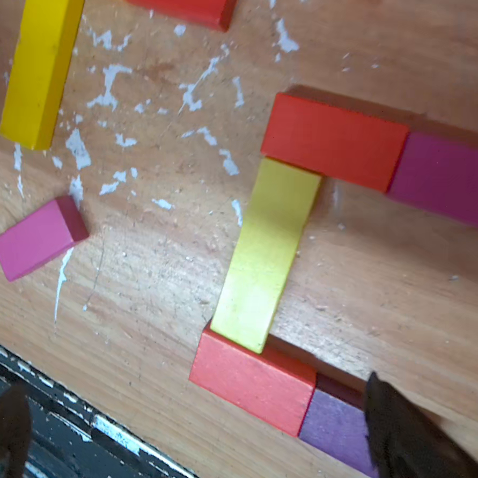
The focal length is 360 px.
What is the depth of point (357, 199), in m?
0.18
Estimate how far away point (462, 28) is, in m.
0.16
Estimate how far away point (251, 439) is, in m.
0.20
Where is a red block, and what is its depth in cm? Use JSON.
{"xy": [267, 383], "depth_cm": 18.3}
